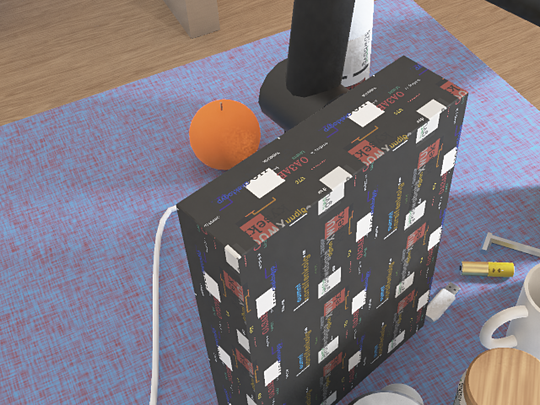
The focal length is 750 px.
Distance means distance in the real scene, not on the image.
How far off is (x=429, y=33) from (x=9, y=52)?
1.516 m

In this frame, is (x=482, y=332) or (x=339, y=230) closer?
(x=339, y=230)

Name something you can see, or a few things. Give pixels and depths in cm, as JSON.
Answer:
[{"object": "battery", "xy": [487, 268], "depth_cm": 73.3}, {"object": "box", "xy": [325, 241], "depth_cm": 47.2}, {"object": "USB stick", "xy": [441, 302], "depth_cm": 71.5}, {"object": "mug", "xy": [524, 322], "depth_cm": 64.2}]

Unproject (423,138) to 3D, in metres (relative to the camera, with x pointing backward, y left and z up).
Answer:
(-0.487, -0.100, 0.041)

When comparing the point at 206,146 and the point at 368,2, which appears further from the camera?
the point at 206,146

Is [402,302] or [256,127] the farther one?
[256,127]

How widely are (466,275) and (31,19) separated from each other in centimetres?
188.7

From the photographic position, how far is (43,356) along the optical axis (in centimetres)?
70.6

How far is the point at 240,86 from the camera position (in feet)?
3.140

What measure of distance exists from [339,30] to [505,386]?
293 mm

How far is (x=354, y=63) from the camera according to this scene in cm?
78.9

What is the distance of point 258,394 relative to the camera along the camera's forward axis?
532 mm

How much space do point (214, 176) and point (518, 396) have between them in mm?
437

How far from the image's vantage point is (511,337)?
66.7cm

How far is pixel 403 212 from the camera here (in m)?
0.530

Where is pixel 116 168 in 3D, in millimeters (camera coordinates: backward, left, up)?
(-869, 179, 40)

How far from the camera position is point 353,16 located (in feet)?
2.439

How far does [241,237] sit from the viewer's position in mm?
421
